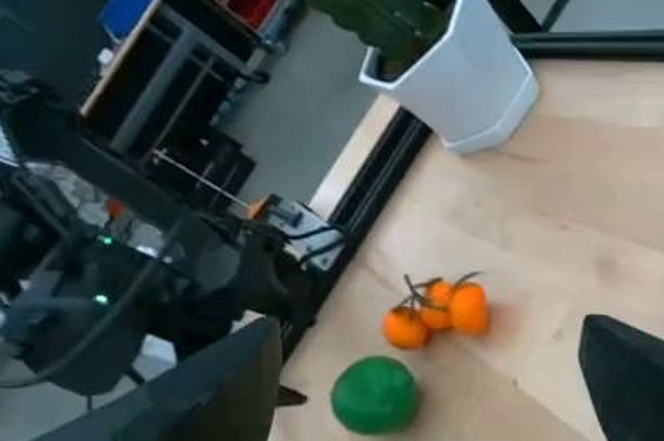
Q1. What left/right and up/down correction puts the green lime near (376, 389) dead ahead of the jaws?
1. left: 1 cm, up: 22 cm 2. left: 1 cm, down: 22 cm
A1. 2

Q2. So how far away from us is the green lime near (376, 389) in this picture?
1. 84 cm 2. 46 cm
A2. 2

